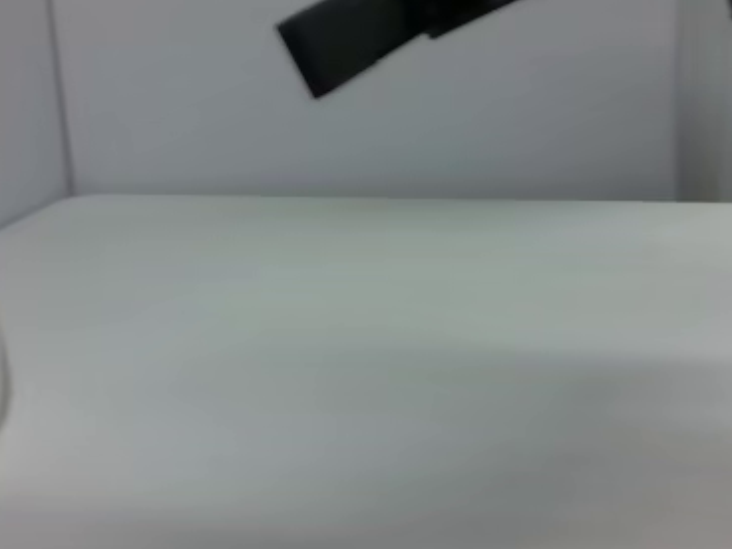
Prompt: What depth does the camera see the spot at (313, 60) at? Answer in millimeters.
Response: About 238 mm.

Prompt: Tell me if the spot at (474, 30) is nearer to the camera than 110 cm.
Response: Yes

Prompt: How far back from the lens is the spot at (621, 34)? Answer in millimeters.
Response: It's roughly 743 mm from the lens.

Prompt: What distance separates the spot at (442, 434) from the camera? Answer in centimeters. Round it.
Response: The camera is 43 cm from the spot at (442, 434).

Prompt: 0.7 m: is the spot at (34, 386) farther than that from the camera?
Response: No

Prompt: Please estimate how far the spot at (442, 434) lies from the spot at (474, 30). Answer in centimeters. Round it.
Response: Roughly 39 cm.

